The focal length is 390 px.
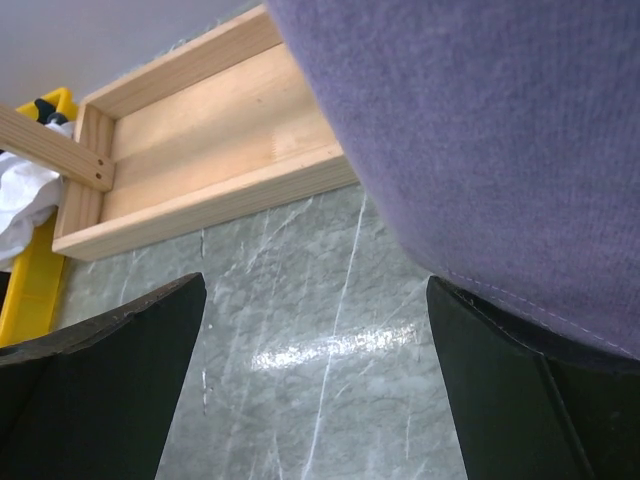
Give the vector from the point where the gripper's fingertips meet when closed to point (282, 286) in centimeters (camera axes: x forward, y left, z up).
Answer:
(23.4, 3.9, -2.9)

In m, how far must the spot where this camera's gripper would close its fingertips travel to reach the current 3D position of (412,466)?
0.22

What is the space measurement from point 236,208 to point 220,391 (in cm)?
18.3

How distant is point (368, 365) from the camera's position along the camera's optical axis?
12.80 inches

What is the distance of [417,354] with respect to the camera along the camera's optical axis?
1.022 ft

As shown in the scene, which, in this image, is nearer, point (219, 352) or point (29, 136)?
point (219, 352)

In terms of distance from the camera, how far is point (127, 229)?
0.44m

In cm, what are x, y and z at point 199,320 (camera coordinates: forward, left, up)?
(14.6, 4.8, -3.1)

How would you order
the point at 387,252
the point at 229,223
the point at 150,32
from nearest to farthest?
the point at 387,252 < the point at 229,223 < the point at 150,32

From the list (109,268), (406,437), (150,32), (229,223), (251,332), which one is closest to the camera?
(406,437)

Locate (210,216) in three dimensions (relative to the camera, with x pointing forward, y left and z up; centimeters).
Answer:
(42.9, 12.8, 2.3)

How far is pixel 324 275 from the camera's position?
0.37m

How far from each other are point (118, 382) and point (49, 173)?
20.03 inches

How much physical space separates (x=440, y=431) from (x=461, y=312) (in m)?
0.22

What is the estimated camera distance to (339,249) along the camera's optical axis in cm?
37.0

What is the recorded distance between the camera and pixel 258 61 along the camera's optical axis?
49.4 centimetres

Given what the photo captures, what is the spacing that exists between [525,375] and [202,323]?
380 millimetres

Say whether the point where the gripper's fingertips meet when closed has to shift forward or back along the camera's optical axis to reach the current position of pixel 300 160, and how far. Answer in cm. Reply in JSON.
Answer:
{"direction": "forward", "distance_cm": 20.7}

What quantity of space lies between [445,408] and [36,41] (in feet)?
2.38

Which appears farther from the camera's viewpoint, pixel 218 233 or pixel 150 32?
pixel 150 32

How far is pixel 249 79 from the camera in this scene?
49.2 centimetres

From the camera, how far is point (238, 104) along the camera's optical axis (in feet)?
1.59

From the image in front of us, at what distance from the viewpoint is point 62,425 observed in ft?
0.24

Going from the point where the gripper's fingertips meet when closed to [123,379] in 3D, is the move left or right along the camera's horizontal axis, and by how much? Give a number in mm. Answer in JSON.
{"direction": "left", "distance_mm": 44}

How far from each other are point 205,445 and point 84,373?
0.34 meters

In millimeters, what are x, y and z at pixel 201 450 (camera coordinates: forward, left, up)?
(366, 118, -200)
